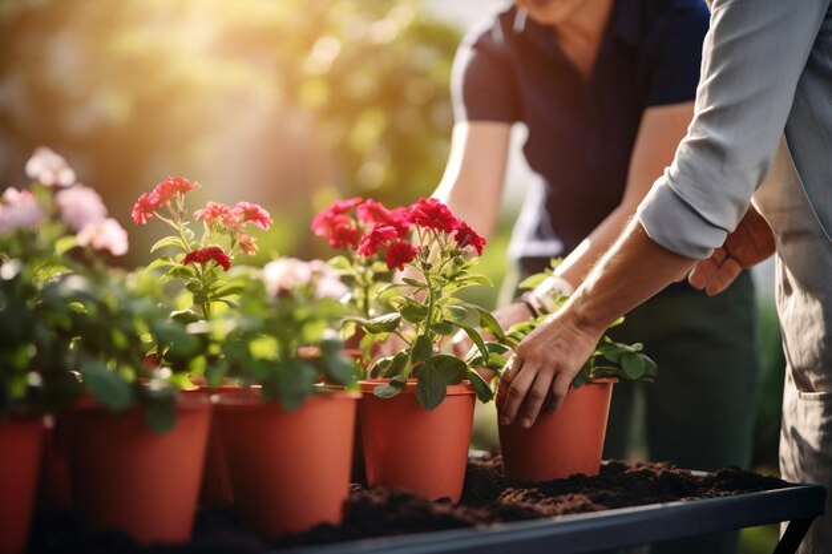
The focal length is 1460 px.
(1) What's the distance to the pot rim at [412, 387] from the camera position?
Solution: 155.7cm
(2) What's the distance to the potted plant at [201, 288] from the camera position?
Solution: 161.2cm
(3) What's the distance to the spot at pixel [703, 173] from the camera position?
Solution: 146.1cm
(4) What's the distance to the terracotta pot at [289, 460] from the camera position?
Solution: 137.4cm
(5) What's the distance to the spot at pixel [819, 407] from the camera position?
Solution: 158.2cm
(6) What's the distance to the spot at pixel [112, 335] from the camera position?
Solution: 134.6cm
